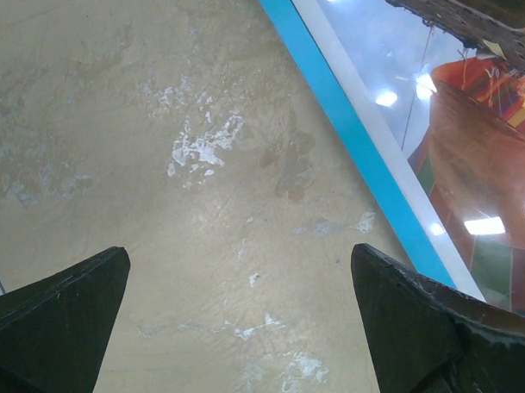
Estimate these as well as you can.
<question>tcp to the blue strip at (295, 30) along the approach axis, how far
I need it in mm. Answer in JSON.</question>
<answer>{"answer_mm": 204}</answer>
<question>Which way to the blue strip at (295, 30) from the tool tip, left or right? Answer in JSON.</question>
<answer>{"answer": "right"}</answer>
